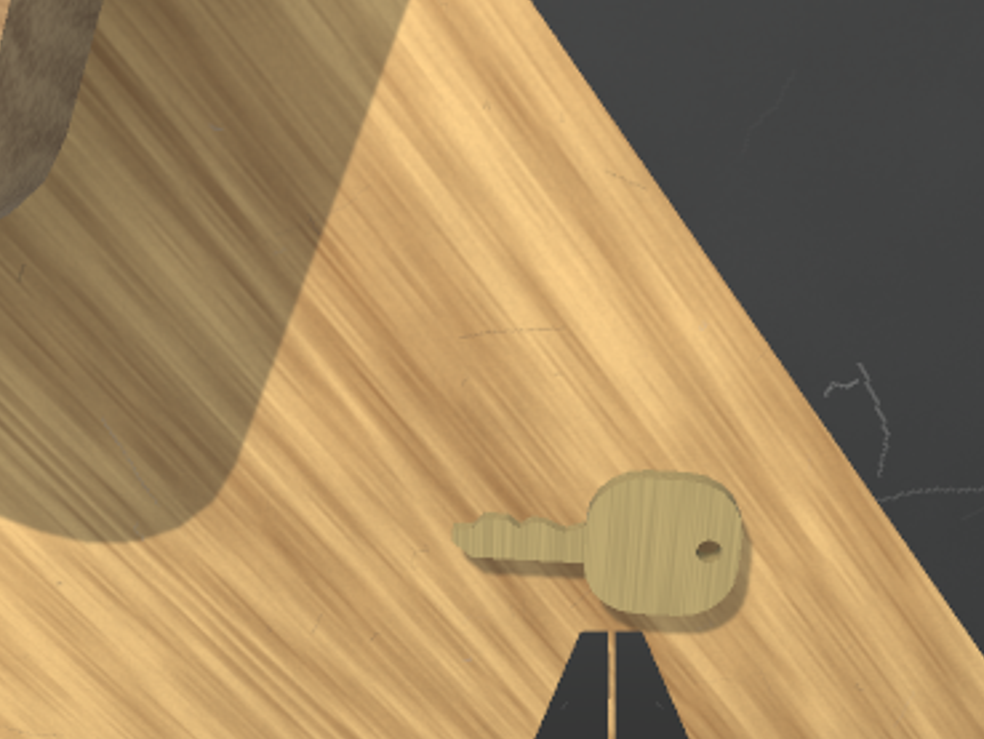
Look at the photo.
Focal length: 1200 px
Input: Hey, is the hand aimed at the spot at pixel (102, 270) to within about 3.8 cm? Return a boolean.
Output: false
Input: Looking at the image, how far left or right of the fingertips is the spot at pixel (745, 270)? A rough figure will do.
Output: 2 cm right
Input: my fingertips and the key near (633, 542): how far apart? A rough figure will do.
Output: 3 cm
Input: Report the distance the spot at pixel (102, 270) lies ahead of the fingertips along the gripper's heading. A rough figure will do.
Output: 3 cm
